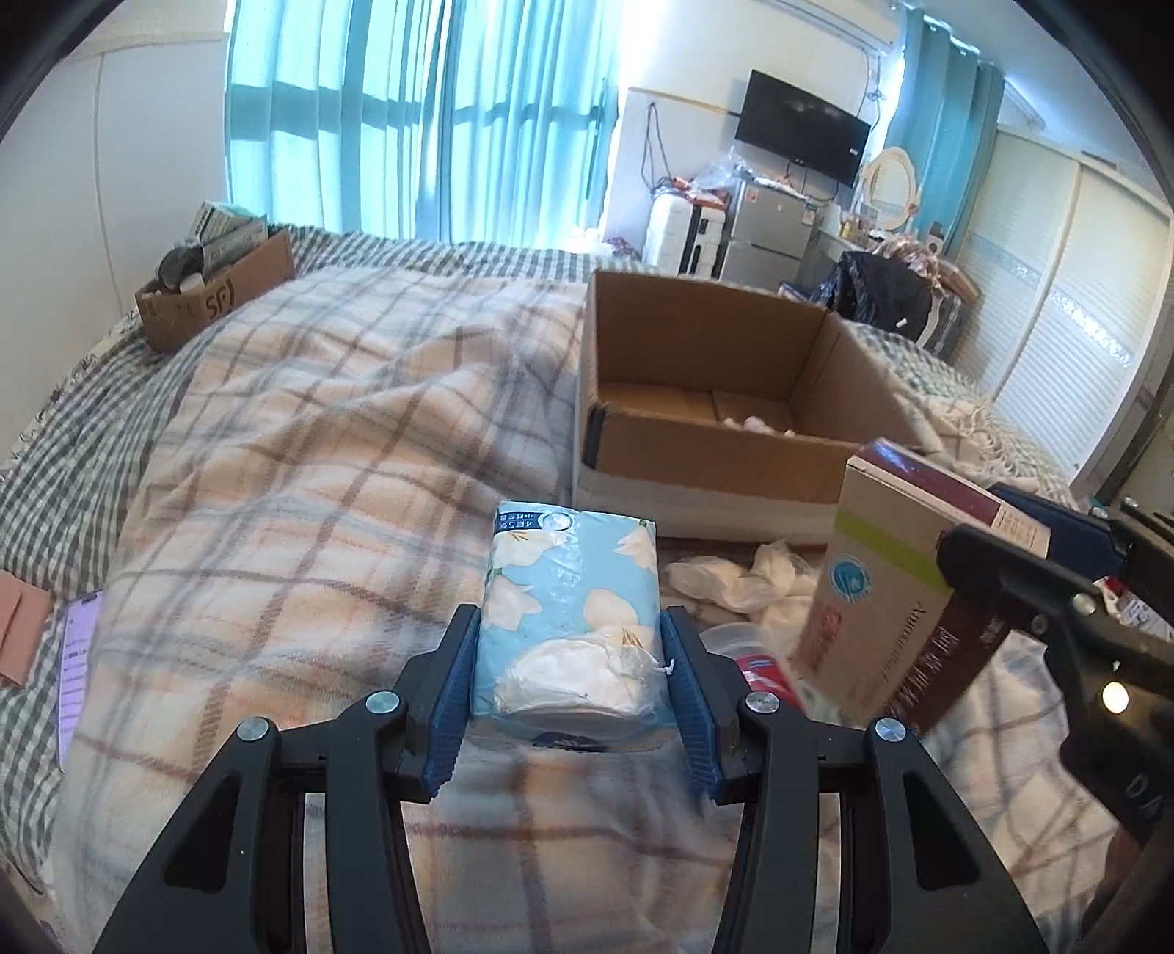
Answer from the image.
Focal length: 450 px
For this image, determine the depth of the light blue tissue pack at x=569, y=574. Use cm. 11.8 cm
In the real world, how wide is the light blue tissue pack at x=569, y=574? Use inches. 1.7 in
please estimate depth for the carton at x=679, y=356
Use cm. 37.6 cm
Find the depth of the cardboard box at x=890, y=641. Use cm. 11.9 cm
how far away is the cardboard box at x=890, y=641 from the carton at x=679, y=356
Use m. 0.312 m
